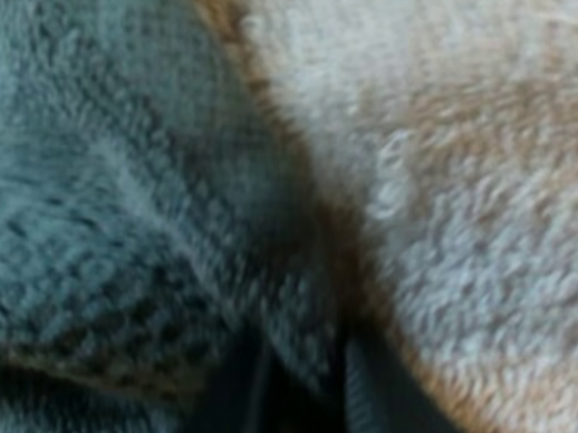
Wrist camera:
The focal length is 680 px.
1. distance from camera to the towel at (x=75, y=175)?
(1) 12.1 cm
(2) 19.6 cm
1
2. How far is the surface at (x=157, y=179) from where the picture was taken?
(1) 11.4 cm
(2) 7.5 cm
1
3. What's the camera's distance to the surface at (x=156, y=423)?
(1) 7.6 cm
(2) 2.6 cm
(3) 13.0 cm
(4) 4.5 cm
3
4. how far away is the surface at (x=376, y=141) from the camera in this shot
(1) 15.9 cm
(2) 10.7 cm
2
